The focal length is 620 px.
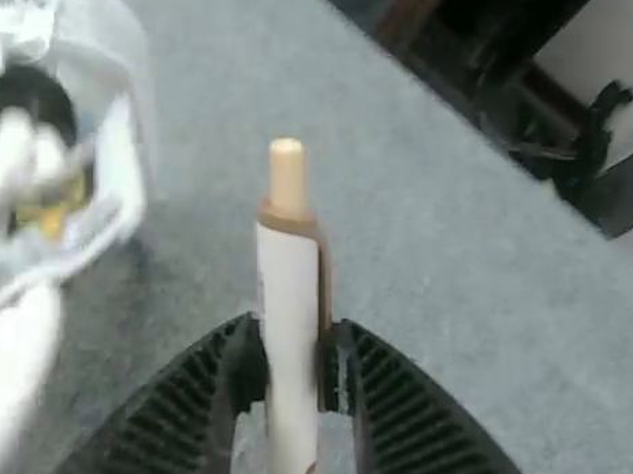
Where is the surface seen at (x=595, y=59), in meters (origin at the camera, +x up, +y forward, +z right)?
(0.466, 1.614, 0.731)

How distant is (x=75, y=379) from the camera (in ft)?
1.086

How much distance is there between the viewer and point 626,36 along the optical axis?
1534mm

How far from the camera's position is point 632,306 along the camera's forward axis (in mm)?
508

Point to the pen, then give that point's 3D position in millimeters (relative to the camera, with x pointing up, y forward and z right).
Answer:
[290,333], at (-20, 126, -5)

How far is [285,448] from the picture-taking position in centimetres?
13.2

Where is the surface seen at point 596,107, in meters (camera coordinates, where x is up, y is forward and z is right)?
(0.345, 1.631, 0.744)

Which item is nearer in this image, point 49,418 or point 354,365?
point 354,365

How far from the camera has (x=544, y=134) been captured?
1658mm

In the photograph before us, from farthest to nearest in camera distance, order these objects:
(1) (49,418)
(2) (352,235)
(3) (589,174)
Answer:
(3) (589,174), (2) (352,235), (1) (49,418)

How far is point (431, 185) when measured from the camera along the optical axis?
1.601 ft

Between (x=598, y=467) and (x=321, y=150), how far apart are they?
0.299 m

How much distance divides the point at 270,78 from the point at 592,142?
4.344 ft

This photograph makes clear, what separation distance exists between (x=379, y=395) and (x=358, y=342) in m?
0.018

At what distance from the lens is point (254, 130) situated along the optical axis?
17.72 inches

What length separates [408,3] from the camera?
1217 millimetres

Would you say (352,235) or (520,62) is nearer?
(352,235)

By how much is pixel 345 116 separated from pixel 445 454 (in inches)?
16.38
